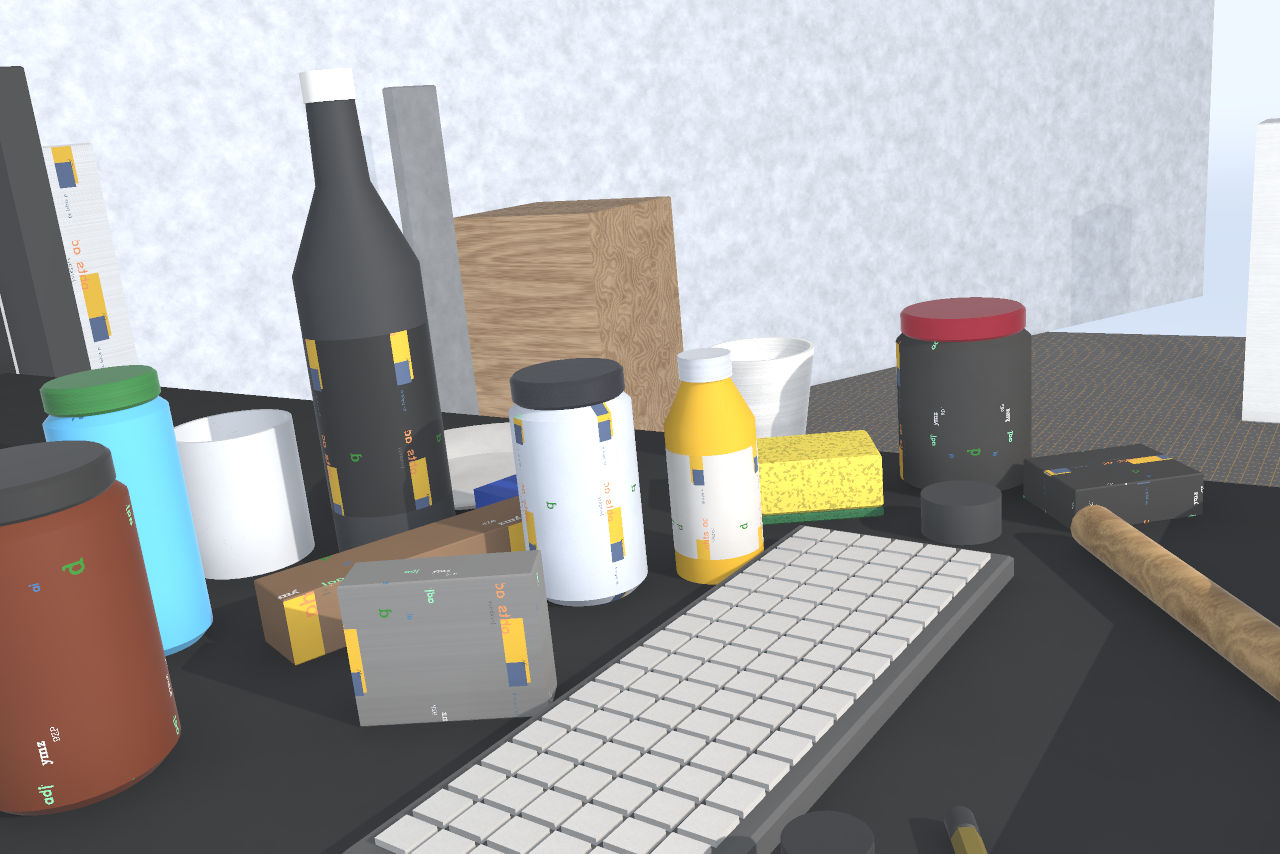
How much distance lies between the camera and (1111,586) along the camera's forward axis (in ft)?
1.977

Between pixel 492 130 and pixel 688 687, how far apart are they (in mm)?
3312

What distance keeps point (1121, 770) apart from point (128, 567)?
414 mm

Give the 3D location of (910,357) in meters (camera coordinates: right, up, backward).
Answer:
(0.174, 0.045, -0.739)

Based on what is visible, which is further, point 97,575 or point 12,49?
point 12,49

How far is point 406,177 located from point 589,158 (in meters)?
1.074

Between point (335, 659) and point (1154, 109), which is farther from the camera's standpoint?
point (1154, 109)

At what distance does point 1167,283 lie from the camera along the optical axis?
522.8 centimetres

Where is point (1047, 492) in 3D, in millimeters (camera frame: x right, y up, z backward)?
(250, -40, -704)

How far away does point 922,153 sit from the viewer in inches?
174.20

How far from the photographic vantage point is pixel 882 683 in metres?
0.499

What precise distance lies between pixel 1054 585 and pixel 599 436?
0.255m

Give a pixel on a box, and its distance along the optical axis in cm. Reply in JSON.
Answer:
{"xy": [1114, 484], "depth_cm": 67.2}

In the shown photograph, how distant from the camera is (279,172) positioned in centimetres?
333.6

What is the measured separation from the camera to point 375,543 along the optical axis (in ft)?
2.164

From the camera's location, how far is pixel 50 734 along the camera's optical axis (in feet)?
1.544

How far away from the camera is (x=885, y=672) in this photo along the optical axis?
508 mm

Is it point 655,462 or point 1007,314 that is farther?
point 655,462
